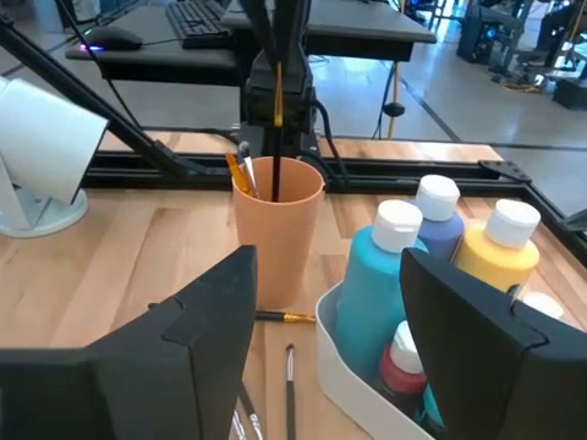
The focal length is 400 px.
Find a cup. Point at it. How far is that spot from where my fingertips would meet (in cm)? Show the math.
Where the fingertips would meet: pixel (336, 289), depth ≈ 10.9 cm
Cup: pixel (275, 226), depth ≈ 31.7 cm
Ahead = object depth − fingertip depth = 31.7 − 10.9 = 20.8 cm
Right of the fingertips ≈ -2.8 cm
Down from the fingertips ≈ -1.5 cm
Distance = √(ahead² + right² + down²) = √(20.8² + (-2.8)² + (-1.5)²) = 21.0 cm
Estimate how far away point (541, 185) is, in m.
2.418
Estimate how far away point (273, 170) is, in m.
0.356
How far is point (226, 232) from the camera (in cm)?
47.4
